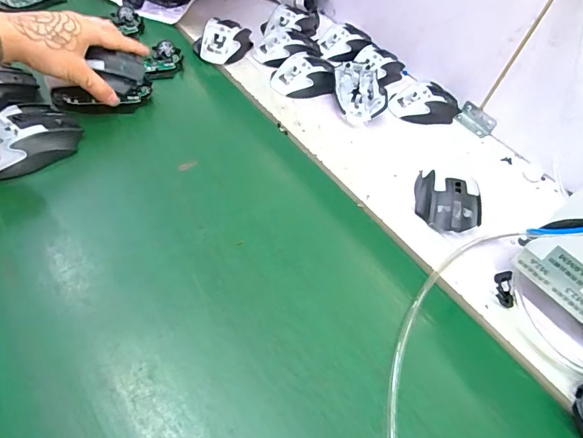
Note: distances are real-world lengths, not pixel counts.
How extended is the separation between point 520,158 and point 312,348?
451mm

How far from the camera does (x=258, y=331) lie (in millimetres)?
365

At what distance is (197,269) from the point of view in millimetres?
396

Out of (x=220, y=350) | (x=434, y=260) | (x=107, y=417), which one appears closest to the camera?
(x=107, y=417)

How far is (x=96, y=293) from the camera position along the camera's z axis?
35.9 cm

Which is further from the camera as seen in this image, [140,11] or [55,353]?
[140,11]

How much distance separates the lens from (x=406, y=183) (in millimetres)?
528

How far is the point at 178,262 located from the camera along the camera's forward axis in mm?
397

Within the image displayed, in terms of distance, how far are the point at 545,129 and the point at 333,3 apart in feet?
1.465

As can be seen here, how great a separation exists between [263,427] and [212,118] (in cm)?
37.3

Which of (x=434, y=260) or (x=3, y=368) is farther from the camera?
(x=434, y=260)

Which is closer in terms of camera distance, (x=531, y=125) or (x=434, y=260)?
(x=434, y=260)

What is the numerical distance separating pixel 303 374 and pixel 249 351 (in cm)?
5.0

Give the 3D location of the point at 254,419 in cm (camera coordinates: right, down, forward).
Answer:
(-2.9, 15.6, 31.9)

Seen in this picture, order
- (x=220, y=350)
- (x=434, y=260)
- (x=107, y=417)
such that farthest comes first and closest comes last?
(x=434, y=260) > (x=220, y=350) > (x=107, y=417)

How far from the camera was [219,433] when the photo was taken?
0.309 m

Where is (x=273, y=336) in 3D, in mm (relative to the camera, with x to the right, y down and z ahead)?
(-16, 105, 365)

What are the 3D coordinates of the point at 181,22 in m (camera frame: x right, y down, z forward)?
(-0.178, -0.318, 0.662)

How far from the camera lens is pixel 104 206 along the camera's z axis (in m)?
0.418

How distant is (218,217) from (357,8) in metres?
0.531

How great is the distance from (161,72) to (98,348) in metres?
0.398

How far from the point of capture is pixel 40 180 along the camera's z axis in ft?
1.402

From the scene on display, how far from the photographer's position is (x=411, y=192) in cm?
51.8
